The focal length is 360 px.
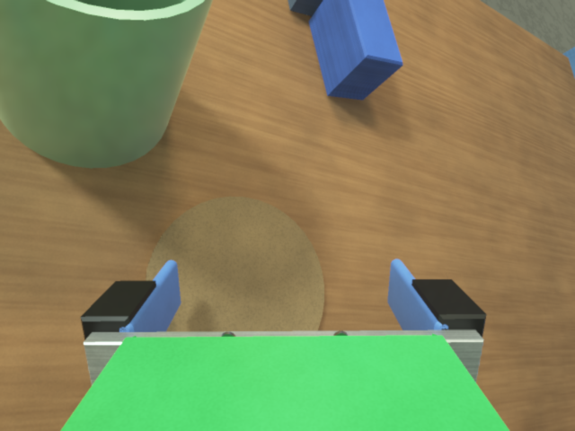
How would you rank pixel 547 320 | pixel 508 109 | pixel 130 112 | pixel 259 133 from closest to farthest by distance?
pixel 130 112
pixel 259 133
pixel 547 320
pixel 508 109

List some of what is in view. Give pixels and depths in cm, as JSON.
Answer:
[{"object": "block", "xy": [354, 47], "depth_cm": 24.3}, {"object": "mug", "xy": [94, 74], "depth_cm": 11.6}, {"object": "coaster", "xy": [241, 268], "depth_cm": 19.8}]

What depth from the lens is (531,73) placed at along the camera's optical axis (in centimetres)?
46.6

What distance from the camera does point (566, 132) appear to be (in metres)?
0.465

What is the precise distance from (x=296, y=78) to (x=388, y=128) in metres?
0.090

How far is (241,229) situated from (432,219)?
0.170m

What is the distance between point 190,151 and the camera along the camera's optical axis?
20.8 cm

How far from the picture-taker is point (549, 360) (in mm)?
311

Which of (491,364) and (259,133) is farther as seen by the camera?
(491,364)

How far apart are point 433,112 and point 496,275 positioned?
0.158m

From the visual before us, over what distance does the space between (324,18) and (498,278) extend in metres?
0.260

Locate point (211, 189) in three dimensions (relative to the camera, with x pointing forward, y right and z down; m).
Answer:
(0.208, -0.044, -0.015)

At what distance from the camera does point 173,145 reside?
8.05 inches

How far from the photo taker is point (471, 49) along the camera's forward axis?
0.406 meters

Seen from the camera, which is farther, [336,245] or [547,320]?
[547,320]

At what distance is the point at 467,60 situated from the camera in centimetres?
39.5

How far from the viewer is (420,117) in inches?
12.77

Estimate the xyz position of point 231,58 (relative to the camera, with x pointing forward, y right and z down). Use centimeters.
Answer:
(24.2, -3.8, -10.7)
